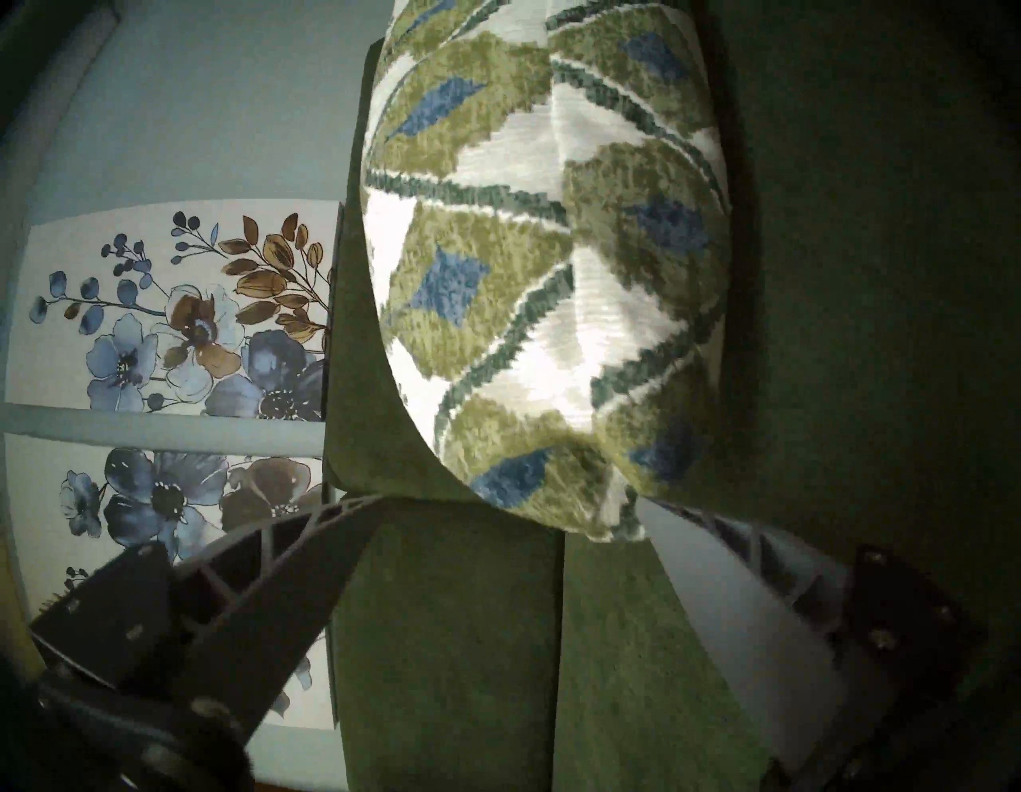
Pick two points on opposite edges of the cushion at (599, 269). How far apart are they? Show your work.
Physical size ≈ 16.0 cm
Edge pixels: (371, 269), (727, 269)
Size in the image = 727 - 371 = 356 px
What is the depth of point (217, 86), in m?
0.981
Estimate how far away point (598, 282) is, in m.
0.120
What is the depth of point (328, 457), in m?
0.689
